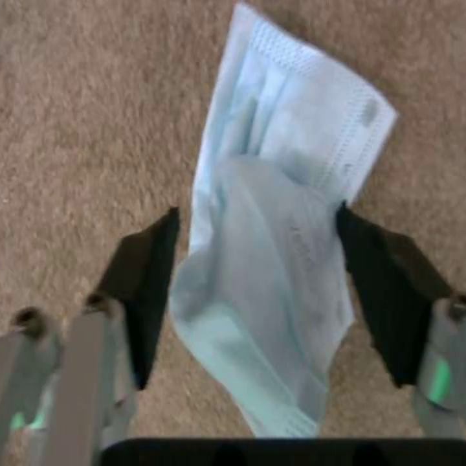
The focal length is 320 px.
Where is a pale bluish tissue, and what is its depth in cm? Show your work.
Location: (284, 195)
Edge pixels: (191, 207), (339, 239)
Apparent size = √((339 − 191)² + (239 − 207)²) = 151 px
Real size ≈ 6.1 cm
Depth = focal length × real size / apparent size = 320 × 6.1 / 151 = 12.9 cm
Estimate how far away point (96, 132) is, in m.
0.17
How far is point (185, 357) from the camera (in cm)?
16.5
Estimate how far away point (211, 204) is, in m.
0.13
